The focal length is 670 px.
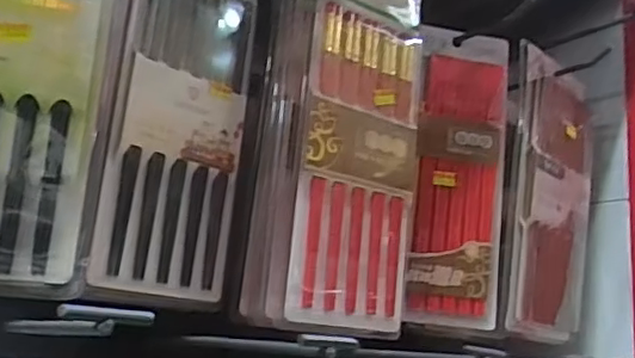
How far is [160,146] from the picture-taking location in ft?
1.58

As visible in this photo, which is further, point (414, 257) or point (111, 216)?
point (414, 257)

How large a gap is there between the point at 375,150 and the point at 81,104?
232 mm

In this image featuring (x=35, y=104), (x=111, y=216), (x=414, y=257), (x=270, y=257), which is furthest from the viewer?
(x=414, y=257)

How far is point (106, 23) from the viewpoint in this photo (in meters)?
0.43

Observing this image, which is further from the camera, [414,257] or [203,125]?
[414,257]

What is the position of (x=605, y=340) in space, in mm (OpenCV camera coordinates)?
(312, 175, 720)

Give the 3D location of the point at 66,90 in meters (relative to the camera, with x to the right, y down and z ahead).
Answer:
(-0.156, -0.055, 0.413)

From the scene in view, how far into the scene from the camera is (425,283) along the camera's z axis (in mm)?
595

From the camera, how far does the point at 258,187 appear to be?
541 mm

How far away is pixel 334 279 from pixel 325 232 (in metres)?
0.04

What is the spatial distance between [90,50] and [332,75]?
19.1 centimetres

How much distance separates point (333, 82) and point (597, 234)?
0.40 metres

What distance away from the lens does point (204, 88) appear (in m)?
0.51

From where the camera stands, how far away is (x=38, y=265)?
39.6 centimetres

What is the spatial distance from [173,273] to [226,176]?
0.09 metres

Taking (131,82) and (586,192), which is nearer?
(131,82)

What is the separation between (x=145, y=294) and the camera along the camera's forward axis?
46.8cm

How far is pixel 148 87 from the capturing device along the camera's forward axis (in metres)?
0.48

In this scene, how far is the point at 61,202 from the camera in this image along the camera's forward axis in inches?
16.09

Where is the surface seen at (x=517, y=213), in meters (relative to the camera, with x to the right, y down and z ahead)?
(0.192, 0.033, 0.641)

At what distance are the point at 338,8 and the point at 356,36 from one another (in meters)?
0.03

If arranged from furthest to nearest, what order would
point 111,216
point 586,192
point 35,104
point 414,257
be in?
1. point 586,192
2. point 414,257
3. point 111,216
4. point 35,104
